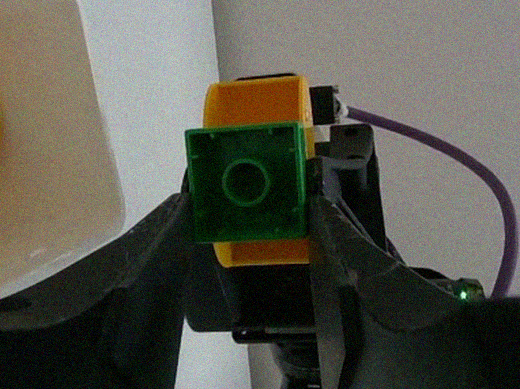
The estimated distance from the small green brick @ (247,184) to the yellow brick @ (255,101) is 4.1 cm.
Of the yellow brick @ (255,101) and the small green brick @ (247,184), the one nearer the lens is the small green brick.
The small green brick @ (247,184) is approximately 3.1 cm in width.
